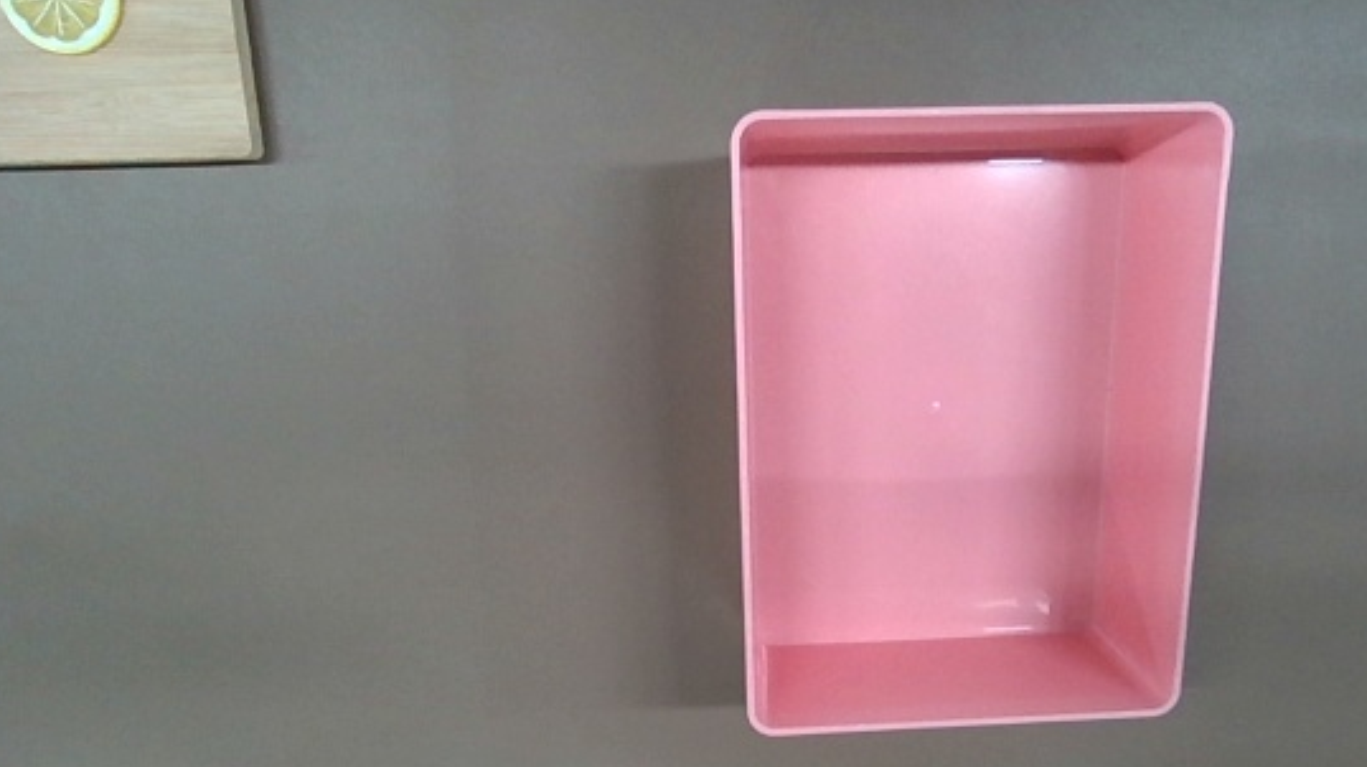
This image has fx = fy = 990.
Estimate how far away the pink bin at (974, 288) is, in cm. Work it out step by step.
Physical span ≈ 25.6 cm
Edge pixels: (740, 423), (1202, 414)
Apparent span = √((1202 - 740)² + (423 - 414)²) = 462 px
Depth = focal length × physical span / apparent span = 990 × 25.6 / 462 = 54.9 cm
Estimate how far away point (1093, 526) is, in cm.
62.3
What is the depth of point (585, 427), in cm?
59.1
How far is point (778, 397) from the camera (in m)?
0.591
